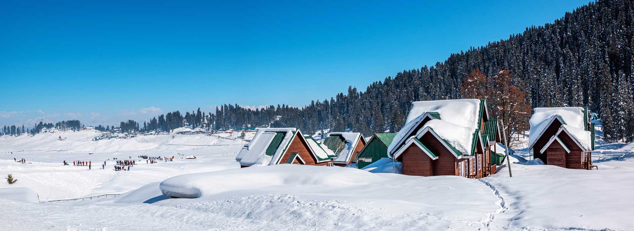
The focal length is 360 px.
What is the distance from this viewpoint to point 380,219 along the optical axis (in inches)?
423

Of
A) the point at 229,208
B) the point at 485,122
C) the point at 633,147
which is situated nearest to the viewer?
the point at 229,208

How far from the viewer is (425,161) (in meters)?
23.2

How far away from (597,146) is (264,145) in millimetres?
58731

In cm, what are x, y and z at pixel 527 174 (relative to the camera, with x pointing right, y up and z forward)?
(1403, -394, 2409)

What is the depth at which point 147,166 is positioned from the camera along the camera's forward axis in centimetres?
6159

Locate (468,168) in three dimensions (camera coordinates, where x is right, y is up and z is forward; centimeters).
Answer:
(1049, -368, 2506)

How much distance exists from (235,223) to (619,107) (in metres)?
80.5

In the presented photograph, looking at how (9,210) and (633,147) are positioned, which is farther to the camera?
(633,147)

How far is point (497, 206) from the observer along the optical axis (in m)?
12.4

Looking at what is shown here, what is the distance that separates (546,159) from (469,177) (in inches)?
412

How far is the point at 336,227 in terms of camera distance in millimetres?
10648

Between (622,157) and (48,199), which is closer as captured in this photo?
(48,199)

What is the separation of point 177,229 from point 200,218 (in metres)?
1.47

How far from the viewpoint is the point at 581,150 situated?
29.6m

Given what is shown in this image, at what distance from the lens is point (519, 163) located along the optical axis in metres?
32.6

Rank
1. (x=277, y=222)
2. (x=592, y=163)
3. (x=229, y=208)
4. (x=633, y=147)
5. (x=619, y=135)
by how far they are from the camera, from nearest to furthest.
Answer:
(x=277, y=222) → (x=229, y=208) → (x=592, y=163) → (x=633, y=147) → (x=619, y=135)

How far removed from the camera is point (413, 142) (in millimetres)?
23250

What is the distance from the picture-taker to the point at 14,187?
114ft

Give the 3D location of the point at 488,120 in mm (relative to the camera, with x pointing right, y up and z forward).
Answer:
(14567, -463, 30641)

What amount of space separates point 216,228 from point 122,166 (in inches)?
2238

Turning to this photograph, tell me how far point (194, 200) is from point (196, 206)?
140 cm

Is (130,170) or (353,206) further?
(130,170)
